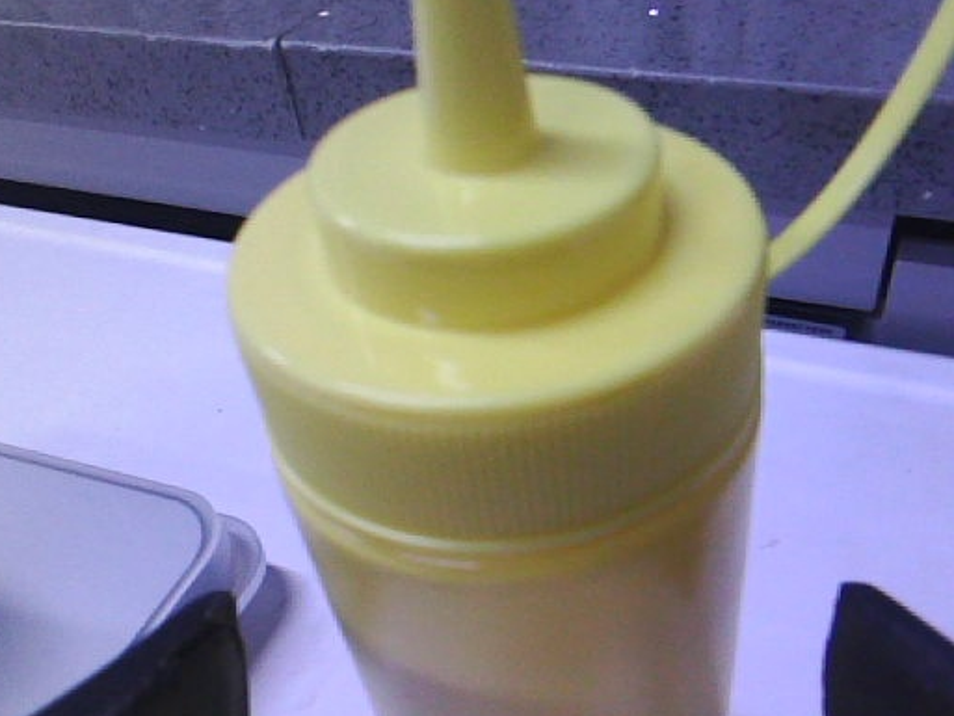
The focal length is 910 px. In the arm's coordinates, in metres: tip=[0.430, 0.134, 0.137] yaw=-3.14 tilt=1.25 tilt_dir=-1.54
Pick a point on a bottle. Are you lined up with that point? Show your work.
Bottle: pixel (495, 302)
Going straight down, the gripper lands at: (557, 657)
Offset right in the picture: about -0.001 m
Offset up in the picture: about 0.004 m
Picture right, in the arm's axes = (cos(yaw), sin(yaw)) = (cos(-3.14), sin(-3.14)) = (-1.000, -0.002)
Picture up, in the arm's axes = (-sin(yaw), cos(yaw)) = (0.002, -1.000)
Move = offset right * picture right + offset up * picture up = -0.001 * (-1.000, -0.002) + 0.004 * (0.002, -1.000) = (0.001, -0.004) m
Target = tip + move = (0.430, 0.134) + (0.001, -0.004) = (0.431, 0.130) m
Length of the move = sqrt(0.001^2 + (-0.004)^2) = 0.004 m
Lined up (within 0.02 m)? 0.004 < 0.02, so yes
